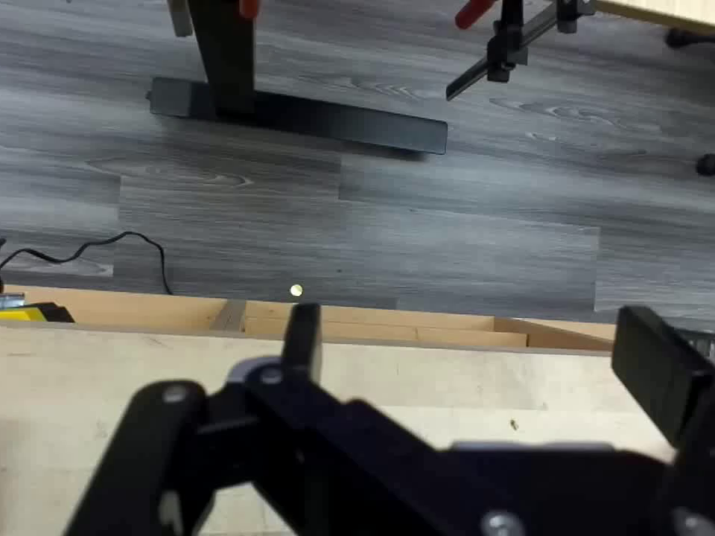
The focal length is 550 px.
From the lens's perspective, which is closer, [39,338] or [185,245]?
[39,338]

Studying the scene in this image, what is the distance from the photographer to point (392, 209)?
139.1cm

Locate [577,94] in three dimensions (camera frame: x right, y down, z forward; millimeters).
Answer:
(608, -481, 1502)

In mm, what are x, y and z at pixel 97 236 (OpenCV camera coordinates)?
(-586, -72, 1246)

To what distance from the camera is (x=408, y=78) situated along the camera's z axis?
1.40 metres

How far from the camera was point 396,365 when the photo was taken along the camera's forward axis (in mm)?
411

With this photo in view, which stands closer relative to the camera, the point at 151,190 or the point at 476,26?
the point at 151,190

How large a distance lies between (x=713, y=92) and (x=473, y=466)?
6.242ft

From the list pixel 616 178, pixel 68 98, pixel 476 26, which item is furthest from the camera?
pixel 616 178

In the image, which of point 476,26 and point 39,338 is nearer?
point 39,338

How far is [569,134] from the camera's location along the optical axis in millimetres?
1496

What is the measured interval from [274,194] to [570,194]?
2.649 feet

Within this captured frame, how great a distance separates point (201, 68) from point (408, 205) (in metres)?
0.60

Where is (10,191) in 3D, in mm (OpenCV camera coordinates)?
(-758, -167, 1208)

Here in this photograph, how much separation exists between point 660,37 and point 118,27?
144.8cm

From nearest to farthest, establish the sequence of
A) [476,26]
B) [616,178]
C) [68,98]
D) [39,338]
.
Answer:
[39,338]
[68,98]
[476,26]
[616,178]

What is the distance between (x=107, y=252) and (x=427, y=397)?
1.05 meters

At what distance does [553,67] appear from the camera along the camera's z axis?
58.54 inches

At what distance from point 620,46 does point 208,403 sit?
5.707ft

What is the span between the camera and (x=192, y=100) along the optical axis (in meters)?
1.23

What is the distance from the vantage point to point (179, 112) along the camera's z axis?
1.23 m

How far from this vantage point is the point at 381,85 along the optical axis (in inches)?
54.31

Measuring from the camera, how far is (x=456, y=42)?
142.4cm
